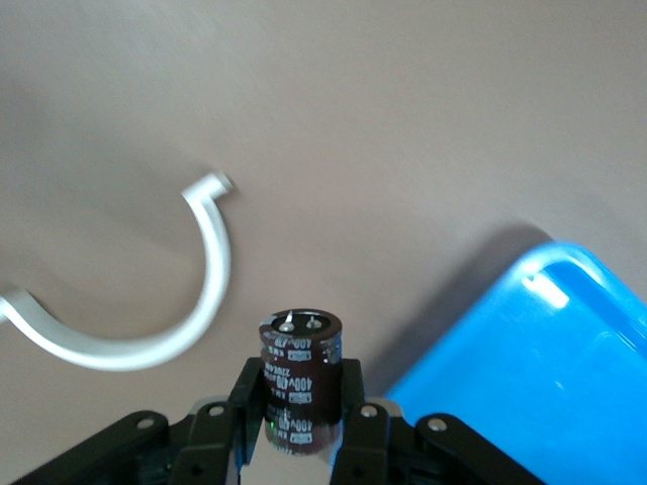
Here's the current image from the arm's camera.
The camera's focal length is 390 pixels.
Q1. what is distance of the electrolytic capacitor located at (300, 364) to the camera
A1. 130 mm

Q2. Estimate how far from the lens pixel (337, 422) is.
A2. 143 mm

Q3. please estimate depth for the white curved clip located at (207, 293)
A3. 272 mm

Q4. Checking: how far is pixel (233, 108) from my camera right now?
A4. 264 mm

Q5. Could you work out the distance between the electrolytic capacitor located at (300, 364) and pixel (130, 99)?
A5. 225 mm

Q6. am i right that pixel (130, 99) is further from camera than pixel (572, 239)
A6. No

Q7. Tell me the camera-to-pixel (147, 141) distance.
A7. 267 mm

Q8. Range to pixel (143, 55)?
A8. 253 mm

